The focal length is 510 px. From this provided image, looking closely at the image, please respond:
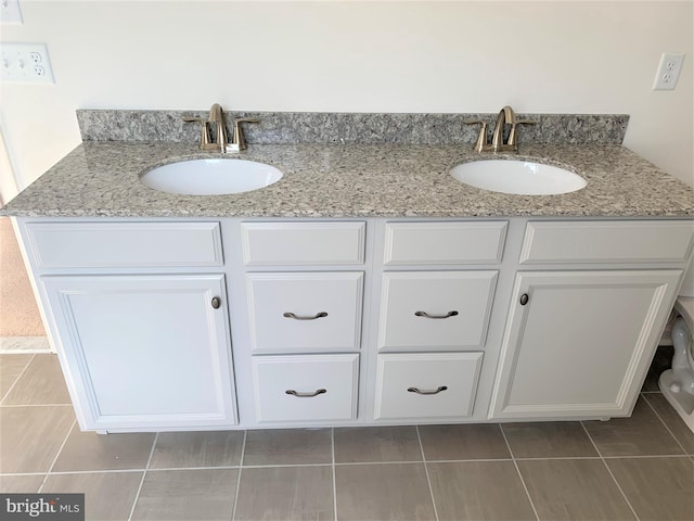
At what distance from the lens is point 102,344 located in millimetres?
1385

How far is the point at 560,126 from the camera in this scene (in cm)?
167

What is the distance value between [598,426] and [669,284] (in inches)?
23.5

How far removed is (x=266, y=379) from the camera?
1.47 metres

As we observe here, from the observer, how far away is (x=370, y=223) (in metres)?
1.25

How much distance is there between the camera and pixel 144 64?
1527 millimetres

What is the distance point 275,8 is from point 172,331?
96cm

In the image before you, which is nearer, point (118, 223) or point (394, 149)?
point (118, 223)

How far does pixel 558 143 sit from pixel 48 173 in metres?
1.54

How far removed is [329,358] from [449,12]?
3.50ft

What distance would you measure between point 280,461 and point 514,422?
0.79m

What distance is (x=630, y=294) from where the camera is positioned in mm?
1403

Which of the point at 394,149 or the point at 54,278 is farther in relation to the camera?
the point at 394,149

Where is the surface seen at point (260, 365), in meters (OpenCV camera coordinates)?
(-0.24, 0.30, 1.44)

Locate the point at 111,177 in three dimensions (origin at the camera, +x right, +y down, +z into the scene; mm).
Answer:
(-620, -218, 1346)

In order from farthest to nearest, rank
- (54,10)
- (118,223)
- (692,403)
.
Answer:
(692,403) > (54,10) > (118,223)

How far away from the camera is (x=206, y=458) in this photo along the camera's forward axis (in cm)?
157

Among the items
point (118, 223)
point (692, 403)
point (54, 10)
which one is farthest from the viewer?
point (692, 403)

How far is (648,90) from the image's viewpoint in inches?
64.8

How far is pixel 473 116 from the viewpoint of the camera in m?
1.64

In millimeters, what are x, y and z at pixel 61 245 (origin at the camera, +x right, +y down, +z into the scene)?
(-679, -35, 1216)

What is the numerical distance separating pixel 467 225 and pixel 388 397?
0.60 metres

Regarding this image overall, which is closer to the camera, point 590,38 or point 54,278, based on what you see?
point 54,278
